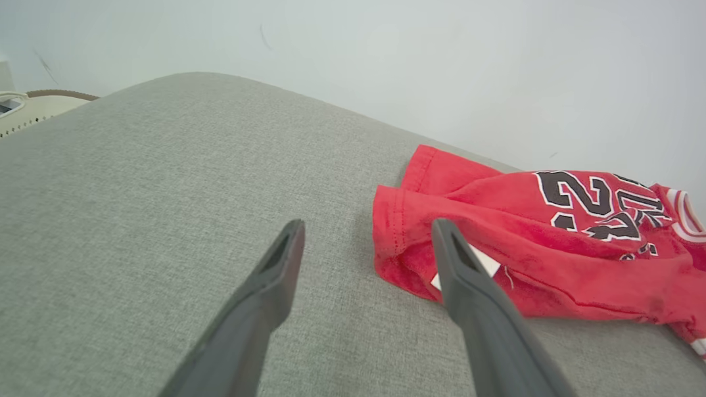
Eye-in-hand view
Query: Is it the case that the point at [690, 69] lies farther from the camera than the point at [309, 275]?
Result: Yes
Query: How much distance lies between the point at [309, 275] and the point at [114, 310], point to point?
Result: 9.3 centimeters
Query: Using depth, how far is the point at [47, 11] from the point at [690, 69]?
Result: 108.5 centimeters
Query: Estimate the distance from the camera to the point at [64, 108].
Result: 59.3 centimeters
Query: What's the depth of the point at [669, 129] in this frame?
Result: 49.8 centimeters
Query: What's the distance from my viewpoint to the point at [114, 310]?
Result: 14.4 centimeters
Query: Estimate how far from the lens the point at [47, 11] is.
Result: 55.1 centimeters
